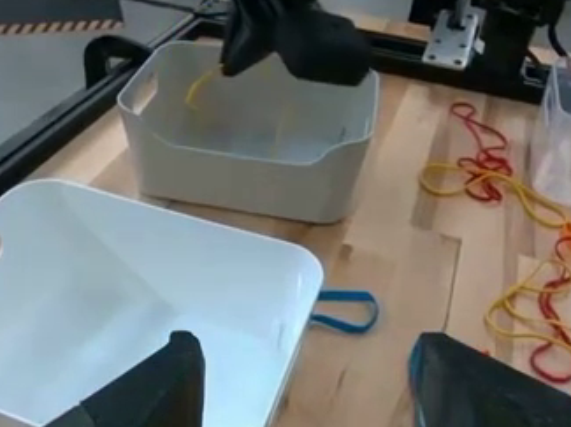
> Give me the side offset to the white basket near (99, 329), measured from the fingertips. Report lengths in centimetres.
From here, 11.4 cm to the left.
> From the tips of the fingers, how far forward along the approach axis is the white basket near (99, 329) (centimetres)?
The white basket near (99, 329): 22.8 cm.
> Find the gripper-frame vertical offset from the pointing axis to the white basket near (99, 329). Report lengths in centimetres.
Go 11.2 cm down.
